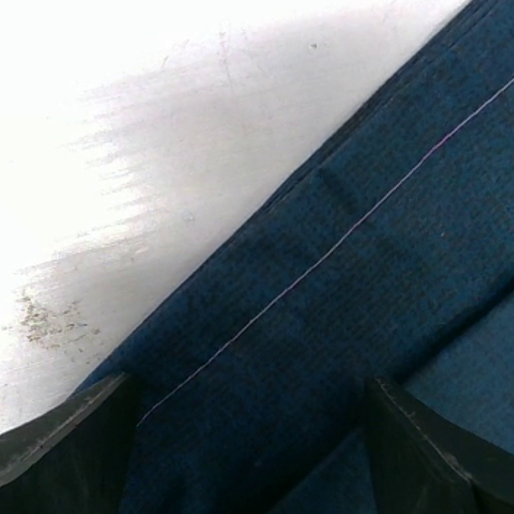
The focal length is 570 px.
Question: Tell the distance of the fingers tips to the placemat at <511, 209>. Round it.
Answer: 8 cm

